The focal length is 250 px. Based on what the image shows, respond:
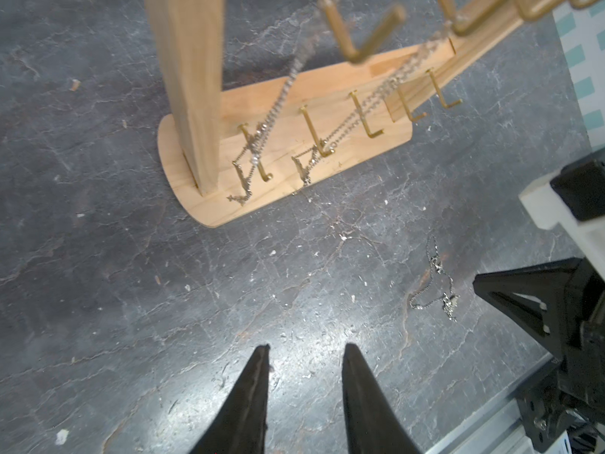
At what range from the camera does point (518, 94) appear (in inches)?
14.95

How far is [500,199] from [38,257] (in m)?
0.469

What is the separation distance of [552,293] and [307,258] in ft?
0.639

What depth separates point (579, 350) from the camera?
0.188 m

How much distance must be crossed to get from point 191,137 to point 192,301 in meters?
0.132

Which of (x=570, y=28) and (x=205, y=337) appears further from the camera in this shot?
(x=570, y=28)

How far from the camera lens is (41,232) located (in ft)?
0.551

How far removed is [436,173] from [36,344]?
0.377 m

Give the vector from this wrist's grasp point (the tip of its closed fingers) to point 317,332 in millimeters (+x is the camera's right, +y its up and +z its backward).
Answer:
(13, -39, -130)

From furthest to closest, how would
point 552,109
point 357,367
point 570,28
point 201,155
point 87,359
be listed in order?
point 570,28
point 552,109
point 87,359
point 201,155
point 357,367

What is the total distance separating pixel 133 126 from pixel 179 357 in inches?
6.51

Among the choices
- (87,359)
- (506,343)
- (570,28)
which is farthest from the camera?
(570,28)

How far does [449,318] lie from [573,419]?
221 mm

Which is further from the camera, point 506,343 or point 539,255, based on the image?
point 539,255

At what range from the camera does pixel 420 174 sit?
28.9cm

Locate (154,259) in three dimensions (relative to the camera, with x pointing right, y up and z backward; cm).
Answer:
(-10.9, -2.2, -18.9)

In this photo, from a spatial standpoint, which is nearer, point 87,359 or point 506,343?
point 87,359

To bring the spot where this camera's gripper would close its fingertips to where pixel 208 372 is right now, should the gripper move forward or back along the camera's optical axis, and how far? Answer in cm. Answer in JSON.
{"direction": "forward", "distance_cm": 9.7}

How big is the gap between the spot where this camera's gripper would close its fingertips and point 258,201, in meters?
0.136

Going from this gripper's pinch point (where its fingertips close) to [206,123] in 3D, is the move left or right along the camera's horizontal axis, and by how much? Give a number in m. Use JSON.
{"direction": "left", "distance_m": 0.038}

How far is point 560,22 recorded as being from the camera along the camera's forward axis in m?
0.482

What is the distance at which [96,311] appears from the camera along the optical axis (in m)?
0.174

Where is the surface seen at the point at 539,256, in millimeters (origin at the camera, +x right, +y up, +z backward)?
(330, -38, -351)

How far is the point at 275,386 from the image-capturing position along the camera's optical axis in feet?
0.686

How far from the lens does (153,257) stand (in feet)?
0.619

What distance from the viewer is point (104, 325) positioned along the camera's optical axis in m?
0.175

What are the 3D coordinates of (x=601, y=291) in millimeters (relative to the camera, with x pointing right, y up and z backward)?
(216, -43, -182)
